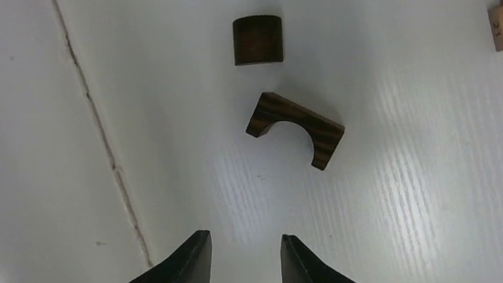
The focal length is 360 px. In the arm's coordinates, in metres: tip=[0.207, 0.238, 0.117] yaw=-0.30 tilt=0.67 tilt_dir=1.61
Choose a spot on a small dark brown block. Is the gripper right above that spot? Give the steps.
Small dark brown block: pixel (257, 35)
Spot straight below the gripper: (288, 180)
Error right in the picture ≈ -0.021 m
Error up in the picture ≈ 0.101 m
Picture right, in the arm's axes = (cos(yaw), sin(yaw)) = (cos(-0.30), sin(-0.30)) = (0.955, -0.296)
Picture up, in the arm's axes = (-sin(yaw), cos(yaw)) = (0.296, 0.955)
Move = error right * picture right + error up * picture up = -0.021 * (0.955, -0.296) + 0.101 * (0.296, 0.955) = (0.010, 0.103) m
New position = tip + move = (0.207, 0.238) + (0.010, 0.103) = (0.217, 0.341) m
Length of the move = sqrt(0.010^2 + 0.103^2) = 0.103 m
Lined up (within 0.02 m)? 0.103 >= 0.02, so no
